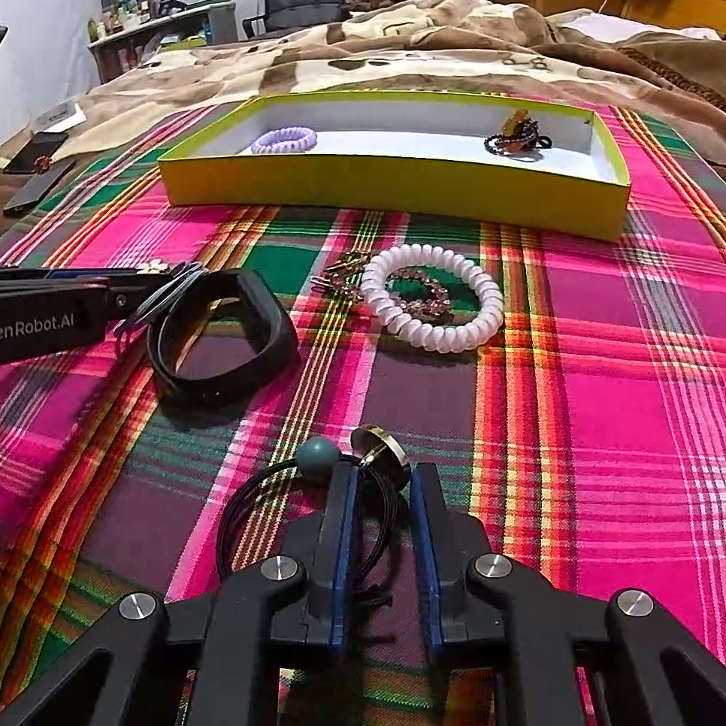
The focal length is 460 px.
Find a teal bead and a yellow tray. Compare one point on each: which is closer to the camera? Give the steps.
Teal bead: pixel (318, 455), depth: about 12.5 cm
Yellow tray: pixel (368, 164), depth: about 22.2 cm
Compare the depths: 12.5 < 22.2
Closer to the camera: teal bead
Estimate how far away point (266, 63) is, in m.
0.846
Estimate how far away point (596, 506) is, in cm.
11.9
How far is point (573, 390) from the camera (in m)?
0.150
